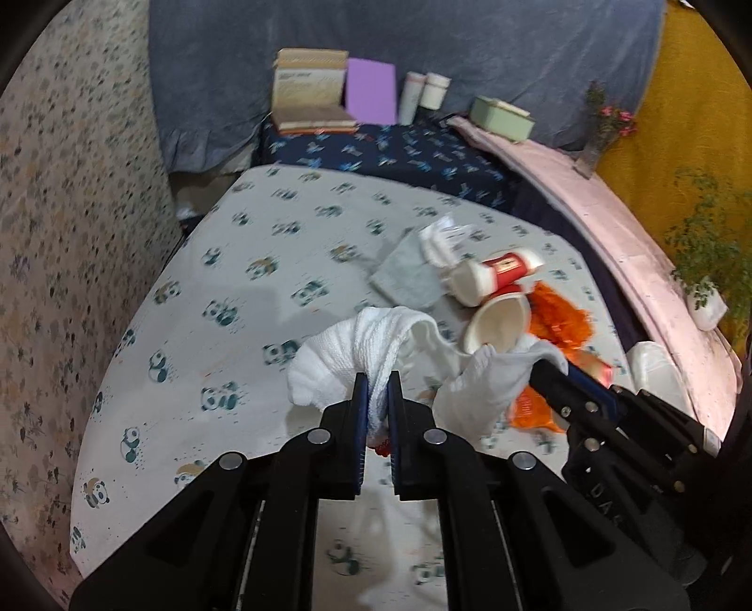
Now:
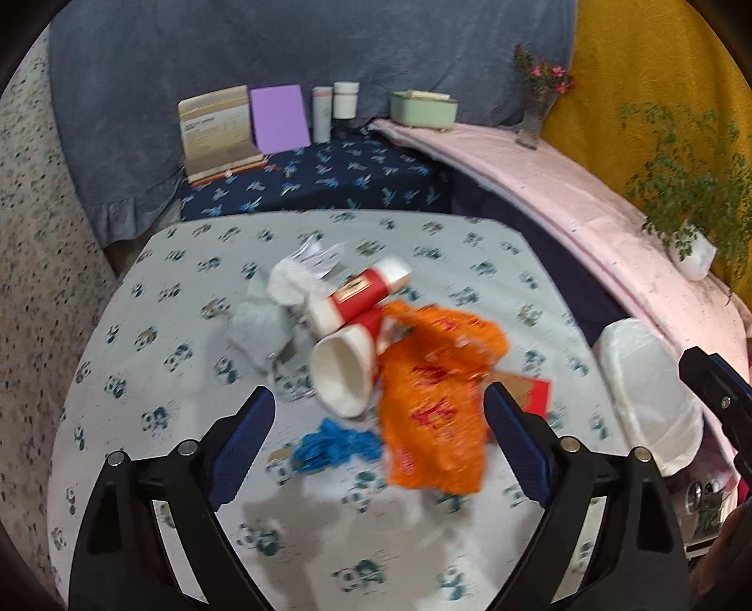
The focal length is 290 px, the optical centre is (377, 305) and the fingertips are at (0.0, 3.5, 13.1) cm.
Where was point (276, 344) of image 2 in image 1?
[431, 297]
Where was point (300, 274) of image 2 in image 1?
[441, 242]
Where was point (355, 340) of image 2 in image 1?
[522, 302]
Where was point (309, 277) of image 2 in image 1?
[446, 246]
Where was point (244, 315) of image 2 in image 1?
[395, 265]
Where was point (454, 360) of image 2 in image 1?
[567, 334]
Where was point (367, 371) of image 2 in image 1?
[525, 328]
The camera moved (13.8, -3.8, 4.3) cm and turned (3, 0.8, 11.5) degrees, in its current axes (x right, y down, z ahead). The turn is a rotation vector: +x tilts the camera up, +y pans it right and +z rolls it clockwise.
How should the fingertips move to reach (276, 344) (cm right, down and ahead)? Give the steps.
Match in image 1: (431, 297)
Lens distortion: small
Corrected for the turn = (431, 297) rotated by (-3, -0.8, -11.5) degrees = (426, 302)
Shift in x = 426 - 276 = 150 px
Pixels from centre = 426 - 377 = 49 px
Depth = (focal length * move right - pixels from centre * move ahead) / shift = (290 * 13.8 - 49 * 4.3) / 150 = (4002 - 210.7) / 150 = 3791.3 / 150 = 25.3 cm
Right of the camera ~ -9.2 cm
Down from the camera ~ 3.6 cm
Offset = (right, down, depth) - fingertips = (-9.2, 3.6, 25.3) - (0.0, 3.5, 13.1) = (-9.2, 0.1, 12.2) cm
Between the fingers? no
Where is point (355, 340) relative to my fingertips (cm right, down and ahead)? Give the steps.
Match in image 1: (522, 302)
Lens distortion: too large to triangulate
Depth by eye ~ 19.5 cm
Right of the camera = (x - centre x) * depth / focal length = (355 - 377) * 19.5 / 290 = -1.5 cm
Down from the camera = (y - centre y) * depth / focal length = (340 - 305) * 19.5 / 290 = 2.4 cm
Offset = (right, down, depth) - fingertips = (-1.5, 2.4, 19.5) - (0.0, 3.5, 13.1) = (-1.5, -1.1, 6.4) cm
Between the fingers? no
